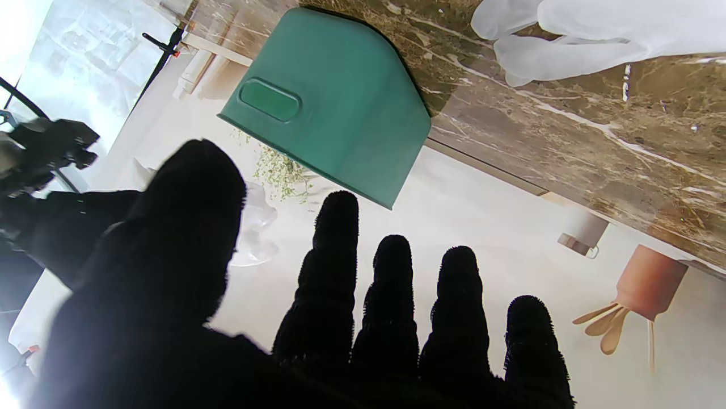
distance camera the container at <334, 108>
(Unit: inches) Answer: 11 in
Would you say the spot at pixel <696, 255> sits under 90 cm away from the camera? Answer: yes
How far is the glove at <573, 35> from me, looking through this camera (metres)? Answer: 0.16 m
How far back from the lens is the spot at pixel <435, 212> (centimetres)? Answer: 62 cm
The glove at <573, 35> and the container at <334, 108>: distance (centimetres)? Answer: 19 cm
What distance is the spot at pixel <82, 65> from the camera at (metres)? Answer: 1.58 m
